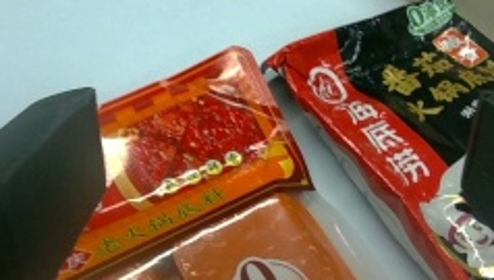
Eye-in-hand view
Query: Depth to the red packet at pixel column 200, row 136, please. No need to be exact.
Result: 23 centimeters.
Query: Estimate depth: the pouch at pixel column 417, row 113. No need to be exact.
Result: 24 centimeters.
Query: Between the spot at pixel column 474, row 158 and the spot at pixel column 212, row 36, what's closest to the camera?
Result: The spot at pixel column 474, row 158.
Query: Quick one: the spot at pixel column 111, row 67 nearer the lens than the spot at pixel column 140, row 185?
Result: No.
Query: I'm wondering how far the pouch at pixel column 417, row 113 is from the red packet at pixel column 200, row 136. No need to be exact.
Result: 12 centimeters.
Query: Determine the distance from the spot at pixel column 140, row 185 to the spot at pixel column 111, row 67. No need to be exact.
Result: 10 centimeters.
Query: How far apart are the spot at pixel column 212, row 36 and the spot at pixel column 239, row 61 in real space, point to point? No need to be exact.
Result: 7 centimeters.
